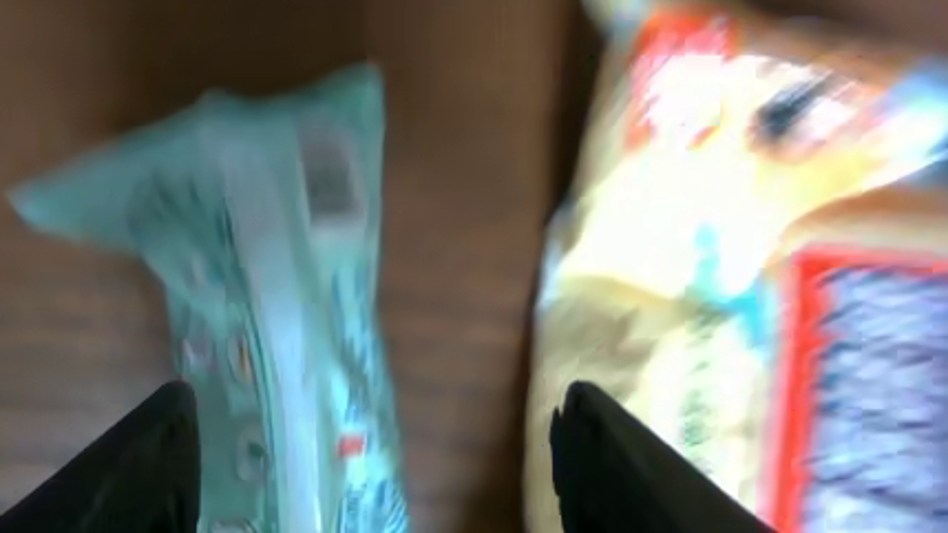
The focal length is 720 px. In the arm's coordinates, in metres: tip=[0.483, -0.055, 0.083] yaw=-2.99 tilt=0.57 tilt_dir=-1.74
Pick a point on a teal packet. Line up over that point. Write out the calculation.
Teal packet: at (290, 304)
Going straight down, the gripper lands at: (318, 362)
Error right in the image: about -0.006 m
Error up in the image: about 0.012 m
Image right, in the arm's axes = (cos(yaw), sin(yaw)) = (cos(-2.99), sin(-2.99)) = (-0.989, -0.151)
Image up, in the arm's axes = (-sin(yaw), cos(yaw)) = (0.151, -0.989)
Move = error right * image right + error up * image up = -0.006 * (-0.989, -0.151) + 0.012 * (0.151, -0.989) = (0.008, -0.011) m
Target = tip + move = (0.483, -0.055) + (0.008, -0.011) = (0.491, -0.066) m
Distance to move = sqrt(0.008^2 + (-0.011)^2) = 0.014 m
Already lined up (within 0.02 m)? 0.014 < 0.02, so yes
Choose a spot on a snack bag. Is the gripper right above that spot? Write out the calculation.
Snack bag: at (787, 281)
Going straight down, the gripper lands at: (318, 362)
Error right in the image: about 0.104 m
Error up in the image: about 0.016 m
Image right, in the arm's axes = (cos(yaw), sin(yaw)) = (cos(-2.99), sin(-2.99)) = (-0.989, -0.151)
Image up, in the arm's axes = (-sin(yaw), cos(yaw)) = (0.151, -0.989)
Move = error right * image right + error up * image up = 0.104 * (-0.989, -0.151) + 0.016 * (0.151, -0.989) = (-0.100, -0.032) m
Target = tip + move = (0.483, -0.055) + (-0.100, -0.032) = (0.383, -0.087) m
Distance to move = sqrt((-0.100)^2 + (-0.032)^2) = 0.105 m
Lined up (within 0.02 m)? 0.105 >= 0.02, so no
